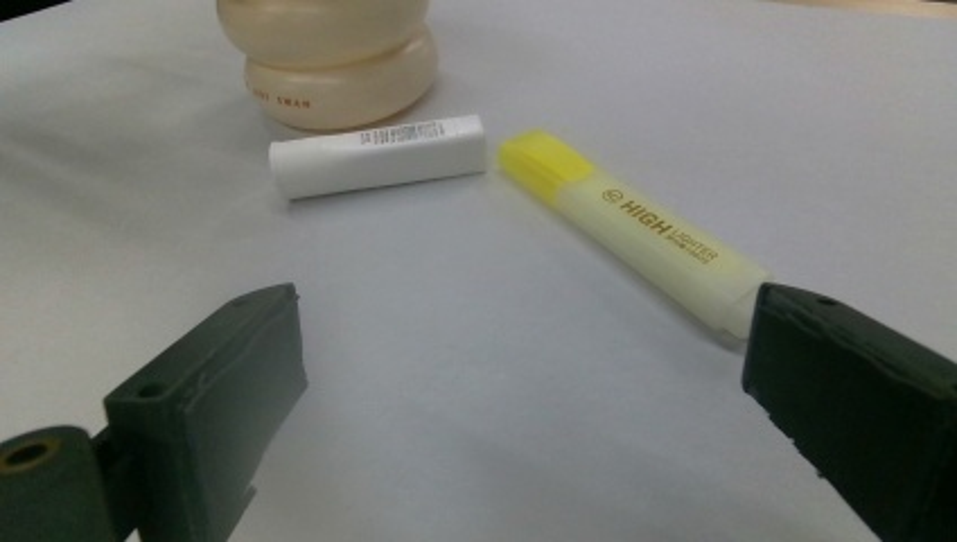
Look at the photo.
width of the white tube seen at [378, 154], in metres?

Close to 0.023 metres.

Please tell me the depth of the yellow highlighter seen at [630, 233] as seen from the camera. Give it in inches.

Maybe 6.4 inches.

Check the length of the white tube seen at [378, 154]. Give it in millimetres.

close to 86 millimetres

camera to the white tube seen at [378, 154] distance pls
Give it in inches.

Estimated at 7.8 inches.

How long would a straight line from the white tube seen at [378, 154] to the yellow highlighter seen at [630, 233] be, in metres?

Looks like 0.103 metres.

